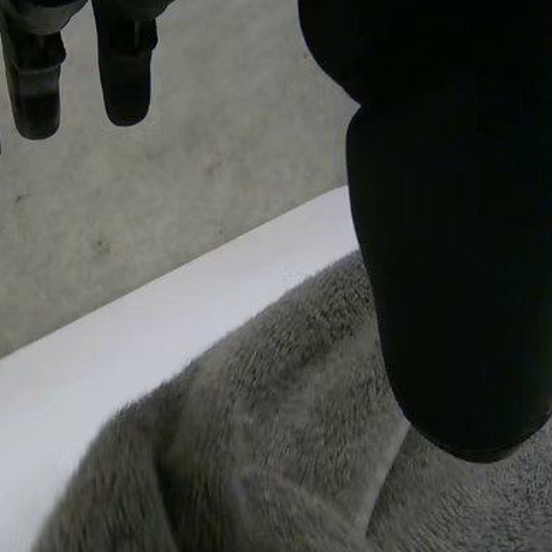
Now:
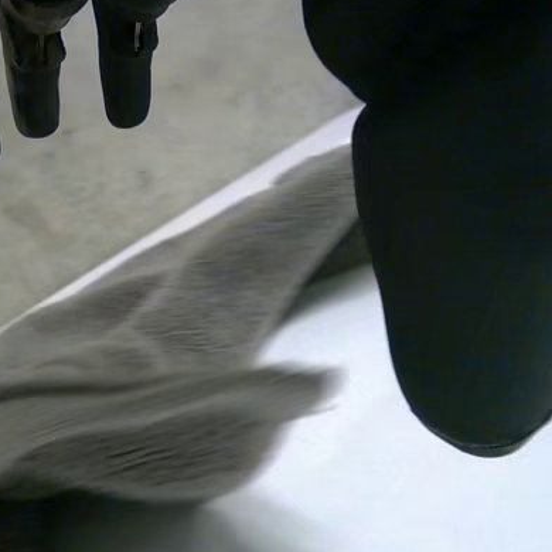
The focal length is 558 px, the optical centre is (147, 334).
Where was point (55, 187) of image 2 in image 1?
[0, 255]
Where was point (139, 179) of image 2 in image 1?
[95, 249]
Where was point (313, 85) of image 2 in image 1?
[303, 158]
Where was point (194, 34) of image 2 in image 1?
[176, 99]
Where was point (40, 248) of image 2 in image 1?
out of view
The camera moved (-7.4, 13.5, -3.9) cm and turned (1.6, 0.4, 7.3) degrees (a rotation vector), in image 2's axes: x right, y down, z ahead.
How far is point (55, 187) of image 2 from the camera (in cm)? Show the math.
Same point in image 1: (0, 255)
Lens distortion: small
With the camera's turn undone = (0, 255) rotated by (-1.6, -0.4, -7.3) degrees = (-12, 290)
Shift in y = 290 − 187 = 103 px
Pixels from centre = 290 − 334 = -44 px
Depth = (focal length × move down − pixels from centre × move ahead) / shift = (558 × 13.5 − (-44) × (-3.9)) / 103 = (7533 − 171.6) / 103 = 7361.4 / 103 = 71.5 cm
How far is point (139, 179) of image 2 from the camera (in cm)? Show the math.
Same point in image 1: (95, 249)
Lens distortion: small
With the camera's turn undone = (95, 249) rotated by (-1.6, -0.4, -7.3) degrees = (82, 272)
Shift in y = 272 − 179 = 93 px
Pixels from centre = 272 − 334 = -62 px
Depth = (focal length × move down − pixels from centre × move ahead) / shift = (558 × 13.5 − (-62) × (-3.9)) / 93 = (7533 − 241.8) / 93 = 7291.2 / 93 = 78.4 cm
